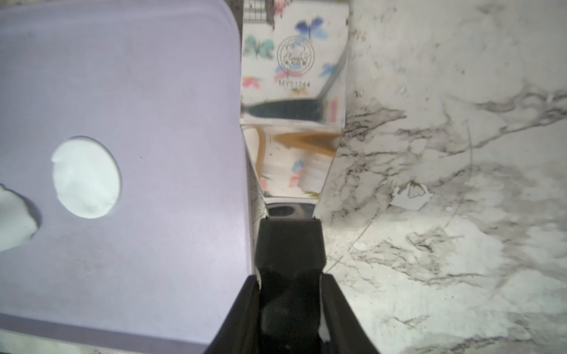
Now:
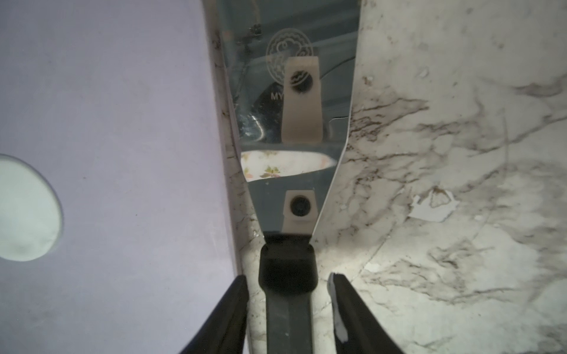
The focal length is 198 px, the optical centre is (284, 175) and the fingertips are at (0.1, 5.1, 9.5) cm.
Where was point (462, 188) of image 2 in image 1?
[434, 183]
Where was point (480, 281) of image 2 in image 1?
[453, 265]
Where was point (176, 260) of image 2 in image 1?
[203, 227]
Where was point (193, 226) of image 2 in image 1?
[218, 200]
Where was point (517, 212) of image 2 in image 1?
[482, 206]
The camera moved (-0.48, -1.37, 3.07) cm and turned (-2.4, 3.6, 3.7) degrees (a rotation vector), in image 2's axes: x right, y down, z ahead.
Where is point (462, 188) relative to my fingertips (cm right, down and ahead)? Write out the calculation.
In image 1: (434, 183)
Lens distortion: small
Without the rotation = (434, 183) rotated by (2.4, -3.6, -3.7) degrees = (415, 166)
Shift in x = 415 - 462 = -47 px
Pixels from centre = 415 - 284 = 131 px
Depth = (focal length * move right - pixels from centre * move ahead) / shift = (198 * (-0.48) - 131 * 3.07) / (-47) = (-95.04 - 402.17) / (-47) = -497.21 / (-47) = 10.6 cm
Right of the camera = (x - centre x) * depth / focal length = (462 - 284) * 10.6 / 198 = 9.5 cm
Down from the camera = (y - centre y) * depth / focal length = (188 - 175) * 10.6 / 198 = 0.7 cm
Offset = (right, down, depth) - fingertips = (9.5, 0.7, 10.6) - (0.1, 5.1, 9.5) = (9.4, -4.4, 1.1) cm
Between the fingers? no
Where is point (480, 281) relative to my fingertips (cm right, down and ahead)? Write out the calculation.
In image 1: (453, 265)
Lens distortion: small
Without the rotation = (453, 265) rotated by (2.4, -3.6, -3.7) degrees = (435, 241)
Shift in x = 435 - 480 = -45 px
Pixels from centre = 435 - 284 = 151 px
Depth = (focal length * move right - pixels from centre * move ahead) / shift = (198 * (-0.48) - 151 * 3.07) / (-45) = (-95.04 - 463.57) / (-45) = -558.61 / (-45) = 12.4 cm
Right of the camera ~ 12.3 cm
Down from the camera ~ 6.2 cm
Offset = (right, down, depth) - fingertips = (12.3, 6.2, 12.4) - (0.1, 5.1, 9.5) = (12.2, 1.1, 2.9) cm
Between the fingers? no
